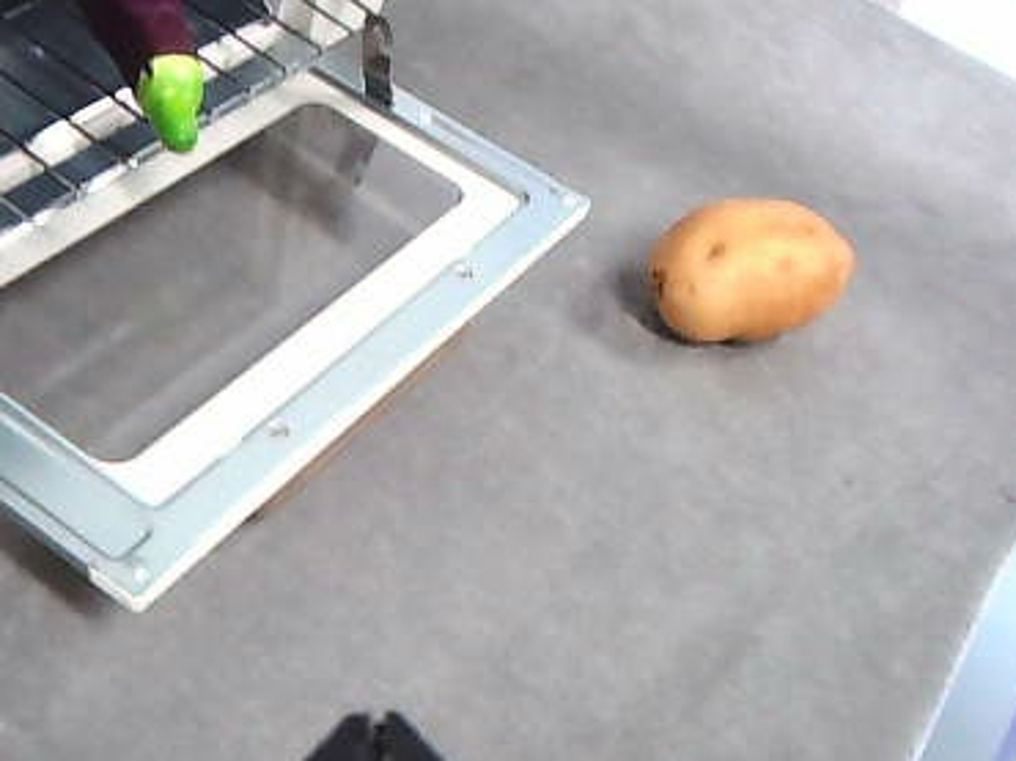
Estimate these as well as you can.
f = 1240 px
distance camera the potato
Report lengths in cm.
53.9

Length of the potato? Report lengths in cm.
9.0

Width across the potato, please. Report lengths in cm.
6.2

